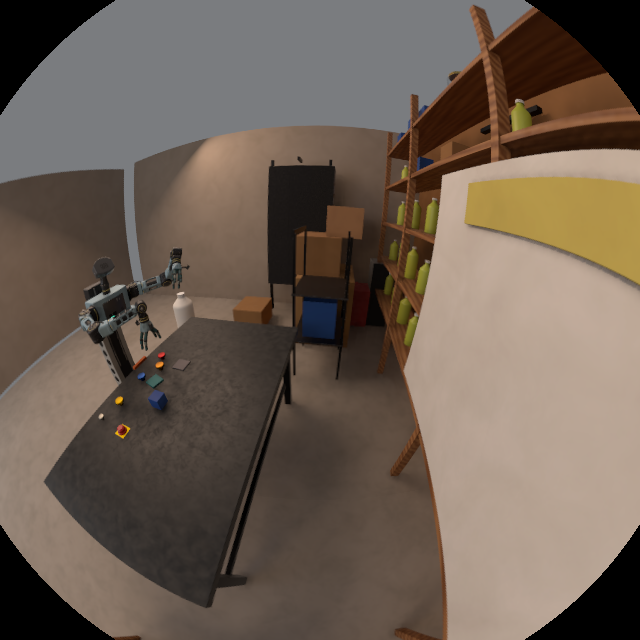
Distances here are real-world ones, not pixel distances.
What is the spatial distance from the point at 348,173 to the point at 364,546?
4.075 m

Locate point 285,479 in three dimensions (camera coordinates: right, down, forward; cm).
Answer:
(-23.8, 110.2, 130.4)

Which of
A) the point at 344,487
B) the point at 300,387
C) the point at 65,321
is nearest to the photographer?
the point at 344,487

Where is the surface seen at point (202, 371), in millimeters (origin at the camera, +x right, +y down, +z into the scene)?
(-677, 297, 1178)

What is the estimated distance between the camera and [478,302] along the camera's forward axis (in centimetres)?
62.4

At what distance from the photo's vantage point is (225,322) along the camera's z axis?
170.6 centimetres

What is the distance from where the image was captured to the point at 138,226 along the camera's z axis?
11.370 feet

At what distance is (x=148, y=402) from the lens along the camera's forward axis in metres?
0.901

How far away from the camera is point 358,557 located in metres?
0.804

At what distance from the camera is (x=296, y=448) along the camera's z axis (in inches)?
60.99

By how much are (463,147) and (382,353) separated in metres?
1.951

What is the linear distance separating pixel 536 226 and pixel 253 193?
368.5 cm

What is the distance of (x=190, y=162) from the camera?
2.892 meters

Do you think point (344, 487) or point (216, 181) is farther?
point (216, 181)

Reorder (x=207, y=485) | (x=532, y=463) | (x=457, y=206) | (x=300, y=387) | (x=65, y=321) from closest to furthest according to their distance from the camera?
(x=532, y=463) → (x=207, y=485) → (x=457, y=206) → (x=300, y=387) → (x=65, y=321)

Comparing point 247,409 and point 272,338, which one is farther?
point 272,338

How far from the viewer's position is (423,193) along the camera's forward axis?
2.740 meters

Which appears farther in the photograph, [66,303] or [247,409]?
[66,303]

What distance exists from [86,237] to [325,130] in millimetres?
4786

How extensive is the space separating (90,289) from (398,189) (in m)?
3.099

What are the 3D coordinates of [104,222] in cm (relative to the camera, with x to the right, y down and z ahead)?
(-448.3, -202.8, 293.2)

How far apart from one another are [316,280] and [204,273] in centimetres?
268.7

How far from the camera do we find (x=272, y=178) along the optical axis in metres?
2.634
